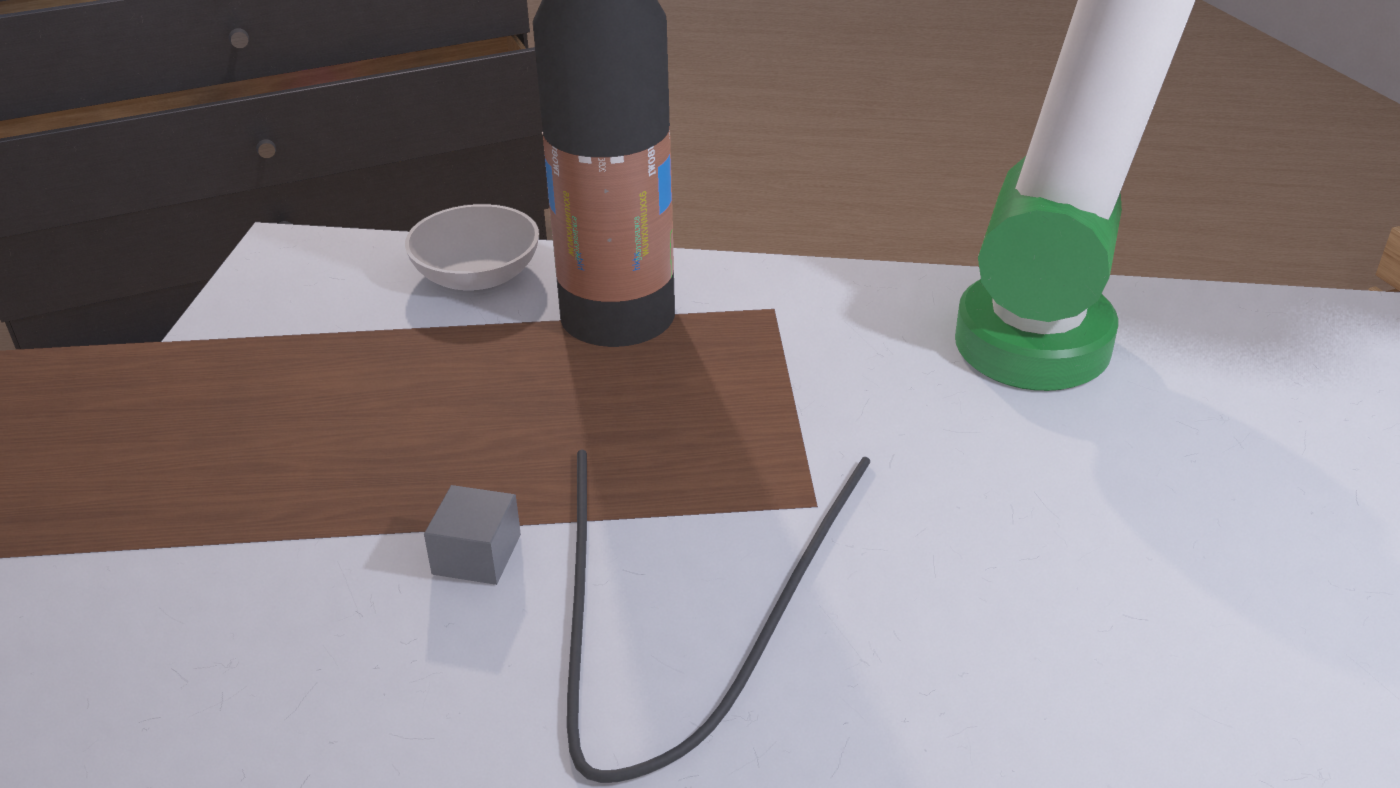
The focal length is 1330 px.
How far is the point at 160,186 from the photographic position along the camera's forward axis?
1.957m

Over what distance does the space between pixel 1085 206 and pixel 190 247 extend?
62.54 inches

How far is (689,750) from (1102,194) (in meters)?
0.444

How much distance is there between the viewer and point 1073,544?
0.810 meters

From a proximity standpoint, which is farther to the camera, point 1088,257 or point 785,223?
point 785,223

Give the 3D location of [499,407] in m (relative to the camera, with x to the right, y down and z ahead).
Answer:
(-0.139, 0.009, 0.923)

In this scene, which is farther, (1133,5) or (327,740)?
(1133,5)

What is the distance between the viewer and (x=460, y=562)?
2.567ft

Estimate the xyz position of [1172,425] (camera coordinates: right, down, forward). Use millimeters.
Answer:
(320, 21, 899)

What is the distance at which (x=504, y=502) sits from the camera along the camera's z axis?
0.794m

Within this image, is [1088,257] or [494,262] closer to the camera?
[1088,257]

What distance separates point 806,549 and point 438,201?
151.7 cm

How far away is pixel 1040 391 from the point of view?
931mm

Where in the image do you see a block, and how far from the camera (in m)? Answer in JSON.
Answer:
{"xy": [473, 534], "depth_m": 0.772}

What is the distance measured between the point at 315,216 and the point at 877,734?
1641mm

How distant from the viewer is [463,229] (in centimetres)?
108.4

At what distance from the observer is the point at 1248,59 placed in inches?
136.21

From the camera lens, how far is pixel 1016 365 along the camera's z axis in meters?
0.919
